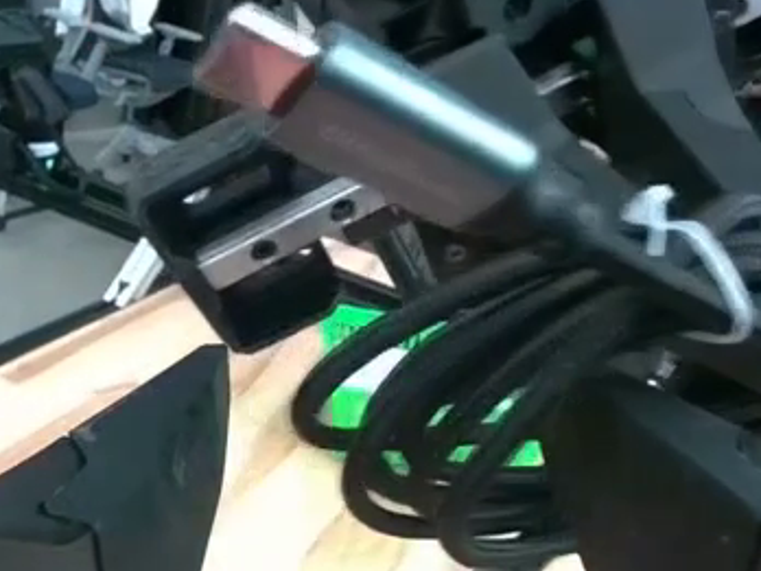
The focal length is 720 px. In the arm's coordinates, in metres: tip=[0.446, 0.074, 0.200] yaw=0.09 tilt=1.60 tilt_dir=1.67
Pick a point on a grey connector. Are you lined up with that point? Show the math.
Grey connector: at (423, 119)
Where the gripper would land if it went straight down: below the picture
Error right in the picture ≈ -0.008 m
Error up in the picture ≈ -0.017 m (measured parallel to the ground, though from here the point appears above the landing spot)
Picture right, in the arm's axes = (cos(yaw), sin(yaw)) = (cos(0.09), sin(0.09)) = (0.996, 0.090)
Picture up, in the arm's axes = (-sin(yaw), cos(yaw)) = (-0.090, 0.996)
Move = error right * picture right + error up * picture up = -0.008 * (0.996, 0.090) + (-0.017) * (-0.090, 0.996) = (-0.006, -0.018) m
New position = tip + move = (0.446, 0.074) + (-0.006, -0.018) = (0.440, 0.056) m
Length of the move = sqrt((-0.006)^2 + (-0.018)^2) = 0.019 m
Lined up (within 0.02 m)? 0.019 < 0.02, so yes
